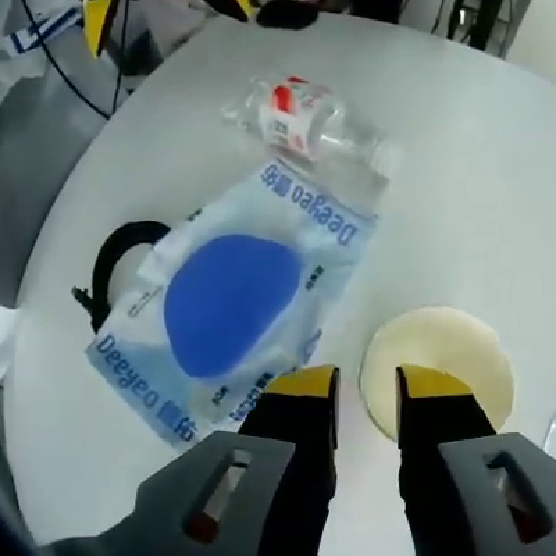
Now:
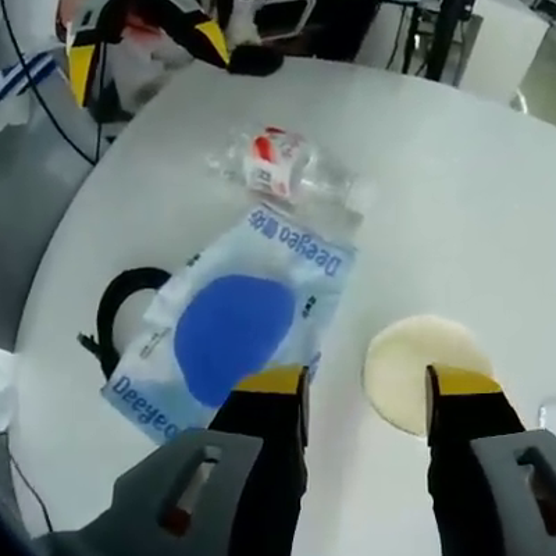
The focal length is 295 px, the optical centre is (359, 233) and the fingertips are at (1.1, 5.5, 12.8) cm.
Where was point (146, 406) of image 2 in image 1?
[127, 370]
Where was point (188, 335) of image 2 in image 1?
[180, 296]
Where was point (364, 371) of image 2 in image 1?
[365, 362]
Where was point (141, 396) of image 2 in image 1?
[124, 358]
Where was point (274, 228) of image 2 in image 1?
[286, 186]
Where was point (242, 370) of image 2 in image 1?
[238, 342]
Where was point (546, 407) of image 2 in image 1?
out of view
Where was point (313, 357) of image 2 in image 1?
[313, 335]
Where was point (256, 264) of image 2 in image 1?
[262, 224]
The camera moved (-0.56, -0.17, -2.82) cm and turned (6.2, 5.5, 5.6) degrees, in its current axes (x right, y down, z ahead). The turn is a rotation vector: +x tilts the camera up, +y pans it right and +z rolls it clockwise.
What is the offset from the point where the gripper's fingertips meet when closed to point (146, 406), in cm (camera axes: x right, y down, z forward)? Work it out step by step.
In image 1: (127, 370)
Lens distortion: large, but it has little effect on this depth
Without the rotation = (127, 370) rotated by (-6.2, -5.5, -5.6) degrees = (78, 453)
Disparity in x = 78 - 146 = -68 px
Pixels from centre = 78 - 359 = -281 px
Depth = (focal length × move right - pixels from centre × move ahead) / disparity = (295 × (-0.56) - (-281) × (-2.82)) / (-68) = (-165.2 - 792.42) / (-68) = -957.62 / (-68) = 14.1 cm
Right of the camera ≈ -15.3 cm
Down from the camera ≈ 12.4 cm
Offset = (right, down, depth) - fingertips = (-15.3, 12.4, 14.1) - (1.1, 5.5, 12.8) = (-16.4, 6.9, 1.3) cm
Is that point where the fingertips would close? no
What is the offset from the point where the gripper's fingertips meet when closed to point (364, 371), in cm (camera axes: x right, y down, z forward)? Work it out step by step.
In image 1: (365, 362)
Lens distortion: too large to triangulate
Depth ≈ 13.4 cm
Right of the camera ≈ 0.2 cm
Down from the camera ≈ 6.8 cm
Offset = (right, down, depth) - fingertips = (0.2, 6.8, 13.4) - (1.1, 5.5, 12.8) = (-0.9, 1.3, 0.6) cm
Is that point where the fingertips would close? maybe
